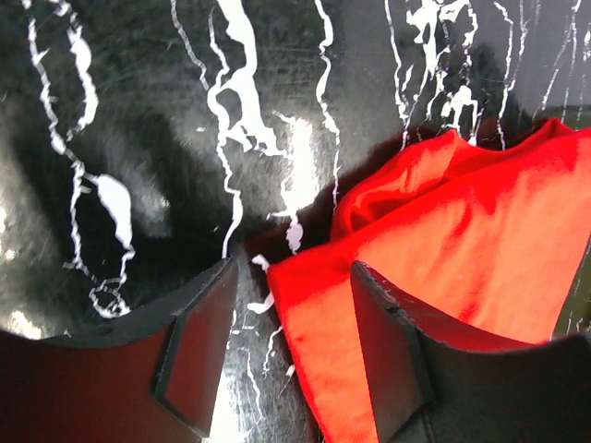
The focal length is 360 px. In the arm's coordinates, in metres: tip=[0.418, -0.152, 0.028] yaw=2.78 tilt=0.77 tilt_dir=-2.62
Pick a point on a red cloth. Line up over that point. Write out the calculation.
Red cloth: pixel (476, 230)
Where the gripper would land: (284, 265)
Error right in the image: about 0.102 m
Error up in the image: about 0.007 m
Image right, in the arm's axes = (cos(yaw), sin(yaw)) = (cos(2.78), sin(2.78)) = (-0.935, 0.354)
Image up, in the arm's axes = (-sin(yaw), cos(yaw)) = (-0.354, -0.935)
Move = error right * image right + error up * image up = 0.102 * (-0.935, 0.354) + 0.007 * (-0.354, -0.935) = (-0.098, 0.030) m
New position = tip + move = (0.418, -0.152) + (-0.098, 0.030) = (0.320, -0.122) m
Distance to move = sqrt((-0.098)^2 + 0.030^2) = 0.102 m
Lined up already (within 0.02 m)? 0.102 >= 0.02, so no
